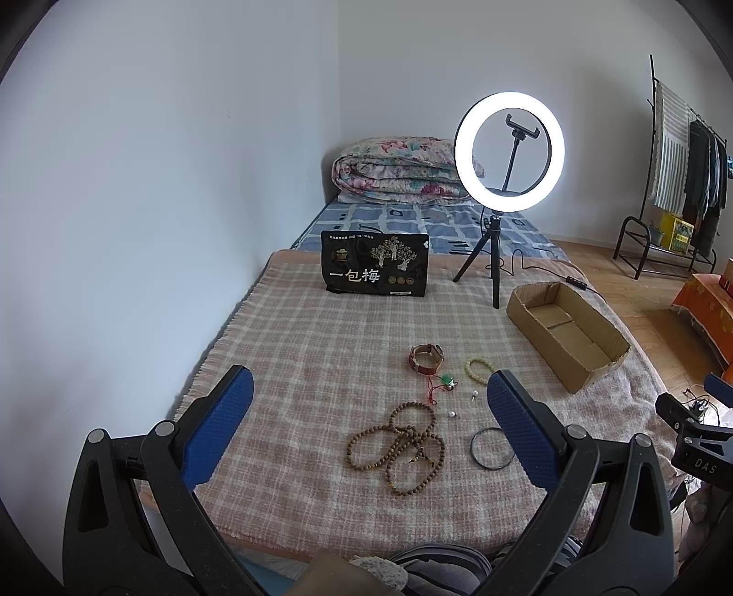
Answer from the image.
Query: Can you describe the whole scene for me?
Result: A bed covered with a checked blanket has beads, bracelets and other small accessories laid out on it, along with an open cardboard box and a black package. A lit ring light on a tripod stands near a folded floral quilt. Clothes hang on a rack at the back right, and black gripper jaws with blue pads reach in from the front.
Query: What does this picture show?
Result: It shows two-jawed grippers in front of a bed where small pieces of jewelry are spread out on a plaid blanket.
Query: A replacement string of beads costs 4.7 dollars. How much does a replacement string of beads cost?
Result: 4.7 dollars
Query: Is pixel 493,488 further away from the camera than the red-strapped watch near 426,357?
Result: no
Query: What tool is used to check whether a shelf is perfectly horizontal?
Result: A spirit level
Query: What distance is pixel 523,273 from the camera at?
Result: Pixel 523,273 appears at a camera distance of 0.723 meters.
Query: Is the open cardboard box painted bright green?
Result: No, it's plain brown.
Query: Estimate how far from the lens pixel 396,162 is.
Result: Pixel 396,162 appears at a camera distance of 1.236 meters.
